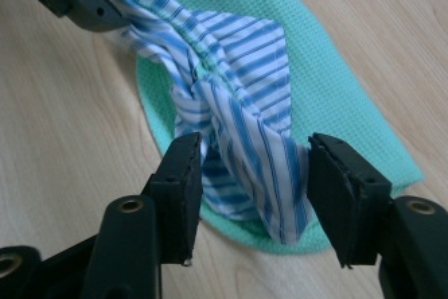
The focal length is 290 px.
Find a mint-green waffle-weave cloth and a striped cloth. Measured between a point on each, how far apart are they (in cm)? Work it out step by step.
Mint-green waffle-weave cloth: pixel (335, 111), depth ~ 16.4 cm
Striped cloth: pixel (219, 50), depth ~ 14.3 cm
Difference in the image plane ~ 7.0 cm
Depth difference = 16.4 - 14.3 = 2.1 cm
Distance = sqrt(difference in the image plane**2 + depth difference**2) = sqrt(7.0**2 + 2.1**2) = 7.3 cm
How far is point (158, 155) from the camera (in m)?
0.15
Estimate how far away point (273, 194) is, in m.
0.10
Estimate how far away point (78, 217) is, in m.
0.14
